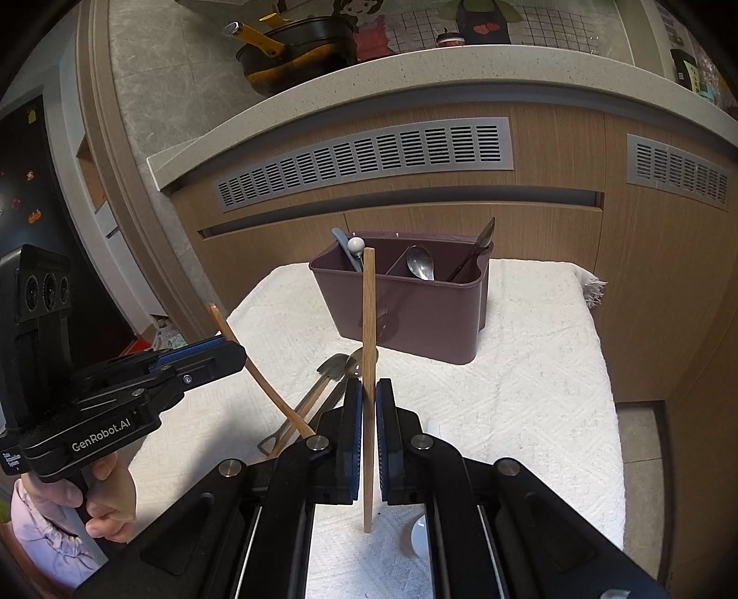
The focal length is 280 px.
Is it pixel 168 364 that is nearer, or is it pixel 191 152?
pixel 168 364

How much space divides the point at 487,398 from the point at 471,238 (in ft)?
0.54

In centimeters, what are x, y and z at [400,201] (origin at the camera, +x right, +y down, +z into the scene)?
(5.4, -18.3, 43.8)

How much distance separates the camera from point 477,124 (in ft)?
1.00

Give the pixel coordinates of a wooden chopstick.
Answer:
[368, 323]

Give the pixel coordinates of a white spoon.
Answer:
(421, 531)

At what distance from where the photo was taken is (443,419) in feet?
0.79

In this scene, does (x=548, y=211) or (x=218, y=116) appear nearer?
(x=548, y=211)

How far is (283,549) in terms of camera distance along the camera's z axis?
41 millimetres

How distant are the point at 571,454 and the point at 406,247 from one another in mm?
273

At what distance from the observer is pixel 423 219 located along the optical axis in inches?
17.10

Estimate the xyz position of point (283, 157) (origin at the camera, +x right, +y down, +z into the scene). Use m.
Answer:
(-0.149, -0.276, 0.434)

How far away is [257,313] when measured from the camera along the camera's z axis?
448 millimetres

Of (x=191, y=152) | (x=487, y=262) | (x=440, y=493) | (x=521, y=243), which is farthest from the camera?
(x=191, y=152)

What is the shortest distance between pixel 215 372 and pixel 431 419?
18.9cm

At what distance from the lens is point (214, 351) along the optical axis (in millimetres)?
139

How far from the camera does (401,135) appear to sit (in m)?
0.35

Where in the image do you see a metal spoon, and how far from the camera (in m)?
(421,263), 0.305 m

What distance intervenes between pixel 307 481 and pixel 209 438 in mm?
289

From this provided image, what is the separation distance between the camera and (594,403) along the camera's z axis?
0.20 m
